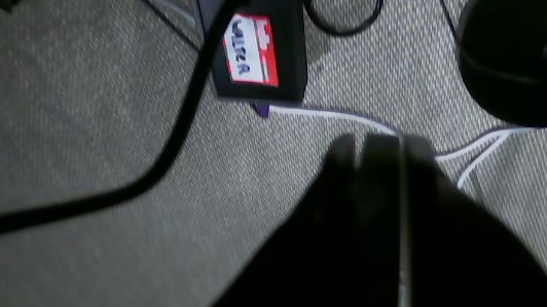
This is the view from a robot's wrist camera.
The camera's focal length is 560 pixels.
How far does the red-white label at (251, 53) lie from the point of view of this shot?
22.0 inches.
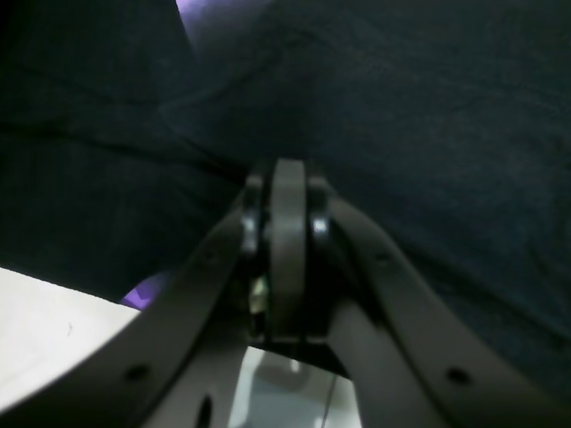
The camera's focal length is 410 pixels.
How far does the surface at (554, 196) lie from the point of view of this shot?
7.0 inches.
